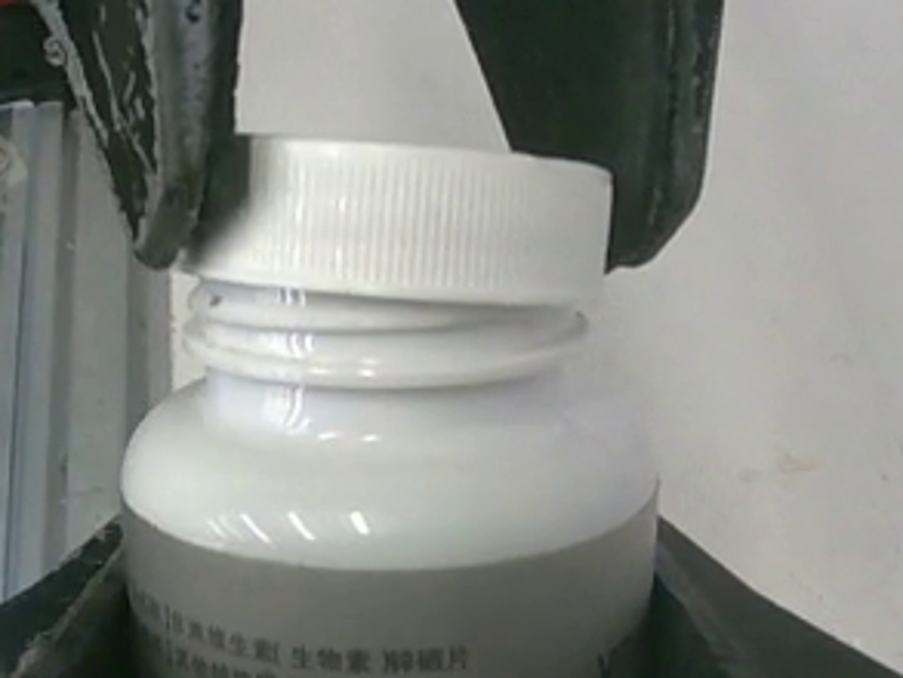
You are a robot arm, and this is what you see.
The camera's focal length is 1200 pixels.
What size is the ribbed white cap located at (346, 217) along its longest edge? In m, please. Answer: 0.031
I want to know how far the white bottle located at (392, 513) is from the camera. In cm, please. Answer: 9.5
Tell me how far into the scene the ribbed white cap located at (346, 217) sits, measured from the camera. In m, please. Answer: 0.094
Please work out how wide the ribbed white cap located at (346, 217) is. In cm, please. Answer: 1.2
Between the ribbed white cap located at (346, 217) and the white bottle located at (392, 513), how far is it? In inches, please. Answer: 0.9
